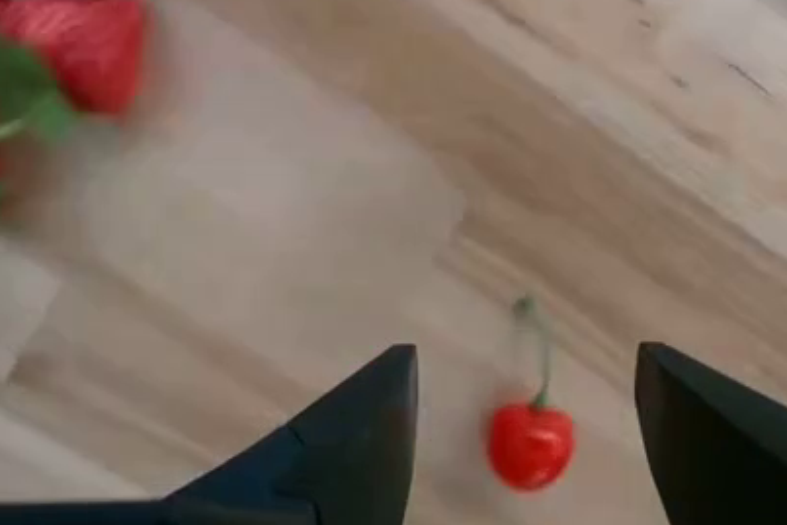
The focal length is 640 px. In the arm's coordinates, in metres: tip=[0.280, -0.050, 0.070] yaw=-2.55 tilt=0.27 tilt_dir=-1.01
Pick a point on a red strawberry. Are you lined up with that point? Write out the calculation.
Red strawberry: pixel (82, 28)
Spot straight below the gripper: (508, 299)
Gap right in the picture ≈ -0.110 m
Gap up in the picture ≈ 0.073 m
Picture right, in the arm's axes = (cos(yaw), sin(yaw)) = (cos(-2.55), sin(-2.55)) = (-0.830, -0.558)
Picture up, in the arm's axes = (-sin(yaw), cos(yaw)) = (0.558, -0.830)
Move = gap right × picture right + gap up × picture up = -0.110 × (-0.830, -0.558) + 0.073 × (0.558, -0.830) = (0.132, 0.001) m
Goal = tip + move = (0.280, -0.050) + (0.132, 0.001) = (0.412, -0.049) m
Length of the move = √(0.132² + 0.001²) = 0.132 m
Lined up (within 0.02 m)? 0.132 ≥ 0.02, so no
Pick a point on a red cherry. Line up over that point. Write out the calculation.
Red cherry: pixel (530, 428)
Spot straight below the gripper: (508, 299)
Gap right in the picture ≈ 0.006 m
Gap up in the picture ≈ -0.038 m
Picture right, in the arm's axes = (cos(yaw), sin(yaw)) = (cos(-2.55), sin(-2.55)) = (-0.830, -0.558)
Picture up, in the arm's axes = (-sin(yaw), cos(yaw)) = (0.558, -0.830)
Move = gap right × picture right + gap up × picture up = 0.006 × (-0.830, -0.558) + (-0.038) × (0.558, -0.830) = (-0.026, 0.028) m
Goal = tip + move = (0.280, -0.050) + (-0.026, 0.028) = (0.254, -0.022) m
Length of the move = √((-0.026)² + 0.028²) = 0.038 m
Lined up before moving (within 0.02 m)? 0.038 ≥ 0.02, so no
